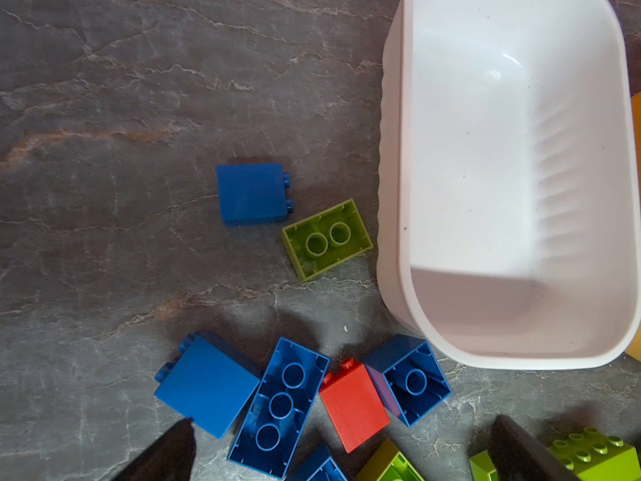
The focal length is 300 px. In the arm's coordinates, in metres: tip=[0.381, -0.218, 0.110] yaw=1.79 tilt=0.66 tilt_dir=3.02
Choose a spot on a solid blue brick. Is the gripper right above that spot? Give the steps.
Solid blue brick: pixel (276, 416)
Where the gripper would land: (304, 380)
Gap right in the image ≈ -0.015 m
Gap up in the image ≈ -0.016 m
Image right, in the arm's axes = (cos(yaw), sin(yaw)) = (cos(1.79), sin(1.79)) = (-0.217, 0.976)
Image up, in the arm's axes = (-sin(yaw), cos(yaw)) = (-0.976, -0.217)
Move = gap right * image right + gap up * image up = -0.015 * (-0.217, 0.976) + (-0.016) * (-0.976, -0.217) = (0.019, -0.011) m
Goal = tip + move = (0.381, -0.218) + (0.019, -0.011) = (0.400, -0.229) m
Distance to move = sqrt(0.019^2 + (-0.011)^2) = 0.022 m
Lined up (within 0.02 m)? 0.022 >= 0.02, so no
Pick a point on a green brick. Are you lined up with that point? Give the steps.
Green brick: pixel (326, 238)
Where the gripper would land: (304, 380)
Gap right in the image ≈ 0.013 m
Gap up in the image ≈ 0.079 m
Image right, in the arm's axes = (cos(yaw), sin(yaw)) = (cos(1.79), sin(1.79)) = (-0.217, 0.976)
Image up, in the arm's axes = (-sin(yaw), cos(yaw)) = (-0.976, -0.217)
Move = gap right * image right + gap up * image up = 0.013 * (-0.217, 0.976) + 0.079 * (-0.976, -0.217) = (-0.080, -0.004) m
Goal = tip + move = (0.381, -0.218) + (-0.080, -0.004) = (0.301, -0.222) m
Distance to move = sqrt((-0.080)^2 + (-0.004)^2) = 0.080 m
Lined up (within 0.02 m)? 0.080 >= 0.02, so no
